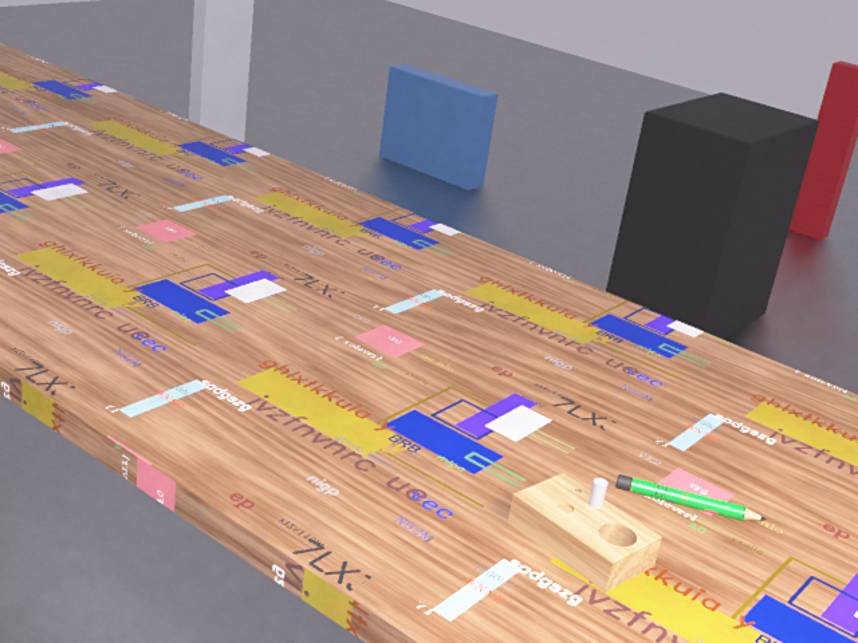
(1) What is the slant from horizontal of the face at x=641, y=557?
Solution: 90°.
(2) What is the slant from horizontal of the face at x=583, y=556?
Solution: 90°.
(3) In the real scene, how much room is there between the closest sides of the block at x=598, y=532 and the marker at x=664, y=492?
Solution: 0.05 m.
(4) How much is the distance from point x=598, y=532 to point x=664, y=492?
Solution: 0.11 m.
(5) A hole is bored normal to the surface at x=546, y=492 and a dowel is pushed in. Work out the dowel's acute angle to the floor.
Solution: 90°.
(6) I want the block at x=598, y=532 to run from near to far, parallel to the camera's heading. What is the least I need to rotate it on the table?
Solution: 46°.
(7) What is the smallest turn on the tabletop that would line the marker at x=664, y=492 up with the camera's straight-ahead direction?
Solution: 78°.
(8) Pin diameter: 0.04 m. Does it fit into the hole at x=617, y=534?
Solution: Nope.
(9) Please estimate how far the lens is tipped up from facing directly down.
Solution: 65°.
